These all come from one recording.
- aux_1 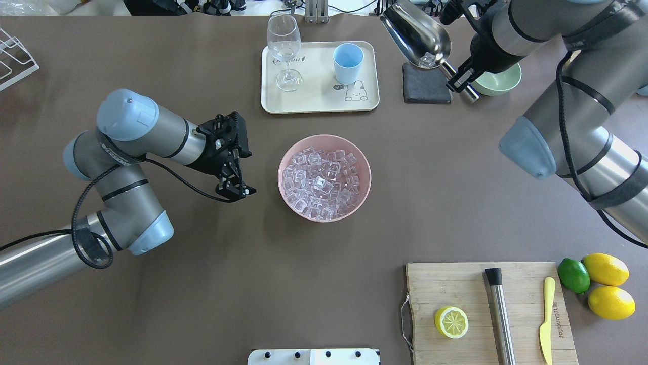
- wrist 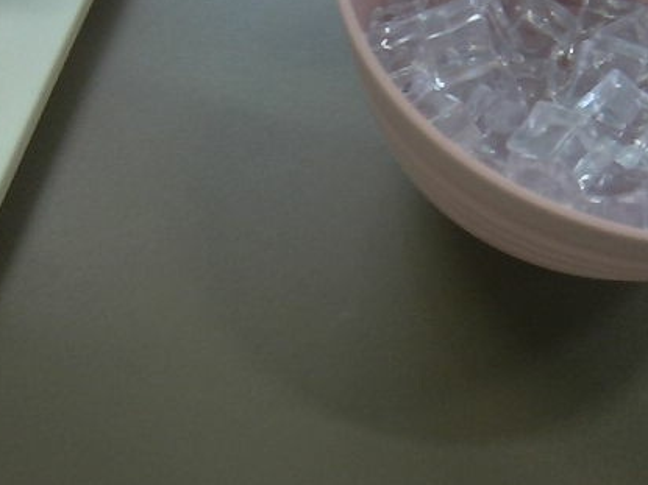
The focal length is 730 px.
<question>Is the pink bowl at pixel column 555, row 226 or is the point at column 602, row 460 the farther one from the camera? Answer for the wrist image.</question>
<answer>the point at column 602, row 460</answer>
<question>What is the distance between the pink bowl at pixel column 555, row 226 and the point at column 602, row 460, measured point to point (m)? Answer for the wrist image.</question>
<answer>0.094 m</answer>
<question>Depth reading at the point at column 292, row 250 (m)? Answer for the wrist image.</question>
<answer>0.260 m</answer>
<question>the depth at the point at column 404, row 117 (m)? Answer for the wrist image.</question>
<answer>0.190 m</answer>
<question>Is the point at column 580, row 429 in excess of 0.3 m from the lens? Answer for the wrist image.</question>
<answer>no</answer>
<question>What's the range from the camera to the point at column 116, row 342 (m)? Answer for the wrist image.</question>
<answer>0.247 m</answer>
